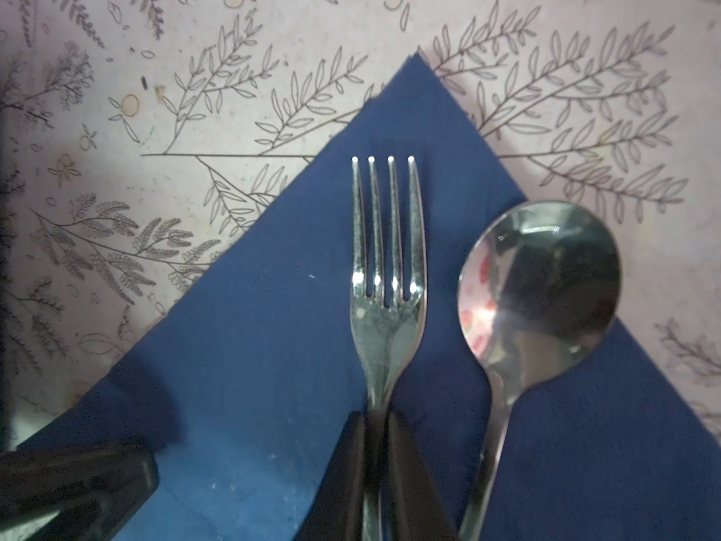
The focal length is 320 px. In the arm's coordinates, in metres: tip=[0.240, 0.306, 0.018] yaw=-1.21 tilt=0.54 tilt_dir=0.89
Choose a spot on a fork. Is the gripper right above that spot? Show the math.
Fork: pixel (386, 323)
Where the gripper would land: (373, 431)
Error right in the image ≈ 0.004 m
Error up in the image ≈ 0.031 m
Image right, in the arm's axes = (cos(yaw), sin(yaw)) = (cos(-1.21), sin(-1.21)) = (0.353, -0.936)
Image up, in the arm's axes = (-sin(yaw), cos(yaw)) = (0.936, 0.353)
Move = error right * image right + error up * image up = 0.004 * (0.353, -0.936) + 0.031 * (0.936, 0.353) = (0.030, 0.007) m
Goal = tip + move = (0.240, 0.306) + (0.030, 0.007) = (0.270, 0.313) m
Distance to move = sqrt(0.030^2 + 0.007^2) = 0.031 m
Lined up (within 0.02 m)? 0.031 >= 0.02, so no
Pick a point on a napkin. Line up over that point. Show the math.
Napkin: pixel (238, 384)
Where the gripper would land: (373, 431)
Error right in the image ≈ -0.049 m
Error up in the image ≈ 0.007 m
Image right, in the arm's axes = (cos(yaw), sin(yaw)) = (cos(-1.21), sin(-1.21)) = (0.353, -0.936)
Image up, in the arm's axes = (-sin(yaw), cos(yaw)) = (0.936, 0.353)
Move = error right * image right + error up * image up = -0.049 * (0.353, -0.936) + 0.007 * (0.936, 0.353) = (-0.011, 0.048) m
Goal = tip + move = (0.240, 0.306) + (-0.011, 0.048) = (0.229, 0.354) m
Distance to move = sqrt((-0.011)^2 + 0.048^2) = 0.049 m
Lined up already (within 0.02 m)? 0.049 >= 0.02, so no
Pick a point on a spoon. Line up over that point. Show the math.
Spoon: pixel (540, 276)
Where the gripper would land: (373, 431)
Error right in the image ≈ 0.044 m
Error up in the image ≈ 0.044 m
Image right, in the arm's axes = (cos(yaw), sin(yaw)) = (cos(-1.21), sin(-1.21)) = (0.353, -0.936)
Image up, in the arm's axes = (-sin(yaw), cos(yaw)) = (0.936, 0.353)
Move = error right * image right + error up * image up = 0.044 * (0.353, -0.936) + 0.044 * (0.936, 0.353) = (0.057, -0.026) m
Goal = tip + move = (0.240, 0.306) + (0.057, -0.026) = (0.297, 0.280) m
Distance to move = sqrt(0.057^2 + (-0.026)^2) = 0.063 m
Lined up already (within 0.02 m)? 0.063 >= 0.02, so no
